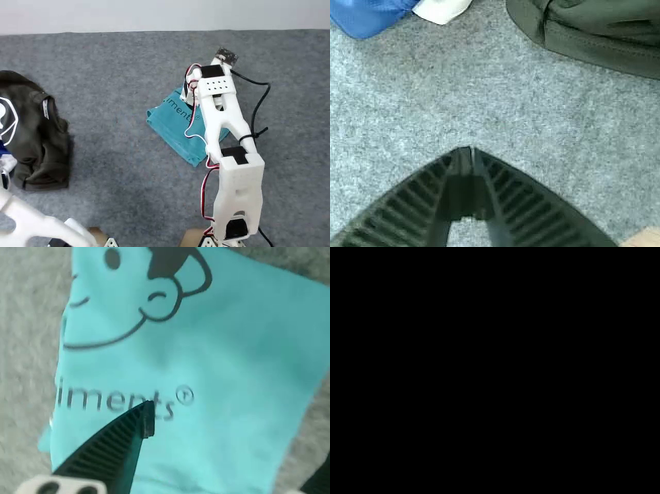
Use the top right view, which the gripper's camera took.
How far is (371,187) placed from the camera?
289 millimetres

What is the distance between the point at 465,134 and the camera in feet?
0.880

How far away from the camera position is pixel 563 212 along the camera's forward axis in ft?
0.327

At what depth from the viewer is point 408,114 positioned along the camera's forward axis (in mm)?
276

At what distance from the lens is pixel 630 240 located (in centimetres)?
25.6

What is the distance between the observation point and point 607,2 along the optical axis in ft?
0.690

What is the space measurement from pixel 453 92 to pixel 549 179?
7.5 cm

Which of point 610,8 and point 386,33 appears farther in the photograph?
point 386,33

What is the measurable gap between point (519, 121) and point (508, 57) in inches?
1.45

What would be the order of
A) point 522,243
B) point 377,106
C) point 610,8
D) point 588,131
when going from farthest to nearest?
point 377,106 > point 588,131 > point 610,8 > point 522,243

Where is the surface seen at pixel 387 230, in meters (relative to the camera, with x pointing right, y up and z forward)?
(-0.023, -0.022, 0.098)

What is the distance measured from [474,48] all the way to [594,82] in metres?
0.070

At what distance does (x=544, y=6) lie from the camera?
0.233 metres

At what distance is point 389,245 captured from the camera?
0.308ft

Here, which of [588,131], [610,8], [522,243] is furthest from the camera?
[588,131]

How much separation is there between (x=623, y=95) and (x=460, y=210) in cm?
15.1

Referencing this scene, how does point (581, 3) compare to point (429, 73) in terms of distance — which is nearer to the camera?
point (581, 3)

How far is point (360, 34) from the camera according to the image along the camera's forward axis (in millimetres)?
251

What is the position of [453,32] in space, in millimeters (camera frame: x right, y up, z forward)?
(-24, 53, 261)

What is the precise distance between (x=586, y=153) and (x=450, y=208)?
0.492 feet

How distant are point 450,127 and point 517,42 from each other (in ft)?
0.210

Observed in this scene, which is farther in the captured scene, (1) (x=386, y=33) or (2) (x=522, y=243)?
(1) (x=386, y=33)

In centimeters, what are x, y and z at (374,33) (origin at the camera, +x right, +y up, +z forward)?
(-6.7, 5.0, 24.9)
